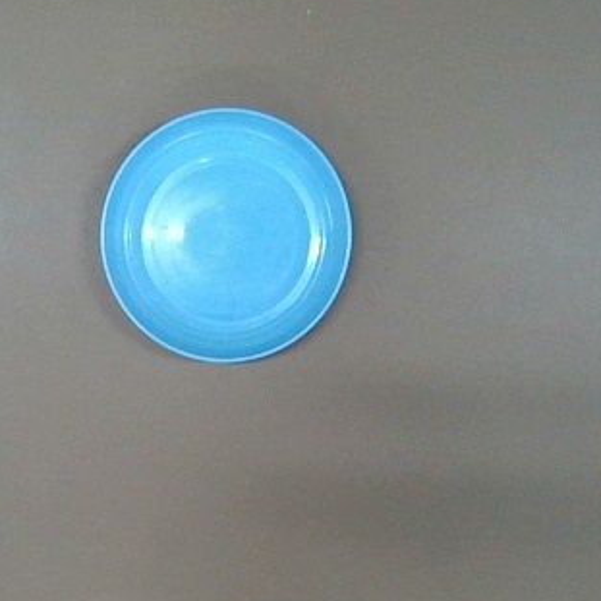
### Say the depth of the blue plate. (in inches)
approximately 24.1 in

### Measure the width of the blue plate from the image. (in inches)
approximately 7.9 in

